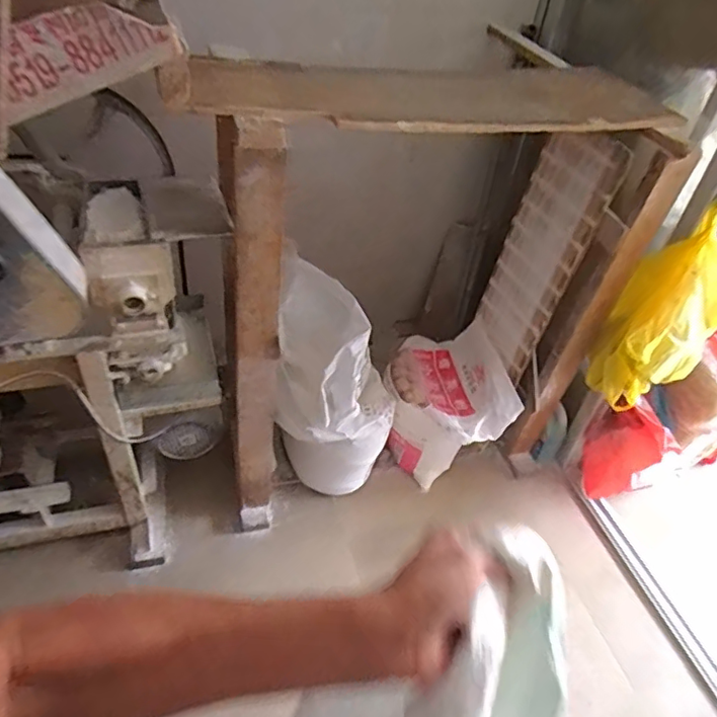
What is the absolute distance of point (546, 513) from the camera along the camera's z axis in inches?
70.71

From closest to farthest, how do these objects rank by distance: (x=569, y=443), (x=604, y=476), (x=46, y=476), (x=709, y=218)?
(x=709, y=218) → (x=46, y=476) → (x=604, y=476) → (x=569, y=443)

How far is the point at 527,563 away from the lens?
16.31 inches

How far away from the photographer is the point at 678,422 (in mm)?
1717

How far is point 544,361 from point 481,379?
0.216m

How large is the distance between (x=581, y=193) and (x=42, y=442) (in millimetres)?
1544

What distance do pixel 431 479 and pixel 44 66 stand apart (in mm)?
1434

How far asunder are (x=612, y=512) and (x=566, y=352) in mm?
564

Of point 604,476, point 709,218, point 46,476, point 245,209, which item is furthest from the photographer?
point 604,476

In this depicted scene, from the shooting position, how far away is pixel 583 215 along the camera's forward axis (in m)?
1.386

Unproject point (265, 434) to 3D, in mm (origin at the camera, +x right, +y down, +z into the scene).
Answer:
(-230, 190, 1421)

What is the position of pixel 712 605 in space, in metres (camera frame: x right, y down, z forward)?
(0.986, 0.687, 1.592)

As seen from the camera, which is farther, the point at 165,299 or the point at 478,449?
the point at 478,449

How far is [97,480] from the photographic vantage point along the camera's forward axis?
5.453ft

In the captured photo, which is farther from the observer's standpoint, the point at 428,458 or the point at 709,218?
the point at 428,458

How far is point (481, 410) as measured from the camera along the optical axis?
1.694 metres

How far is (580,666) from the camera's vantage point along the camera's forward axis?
1.448 metres

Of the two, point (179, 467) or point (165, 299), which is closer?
point (165, 299)

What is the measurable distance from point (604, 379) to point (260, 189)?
1.026 metres

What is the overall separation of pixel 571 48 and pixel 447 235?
707 mm

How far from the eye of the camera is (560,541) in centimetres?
174.9

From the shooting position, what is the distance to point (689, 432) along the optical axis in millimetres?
1735

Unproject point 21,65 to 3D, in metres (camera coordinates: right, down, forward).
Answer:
(-0.504, -0.439, 0.855)
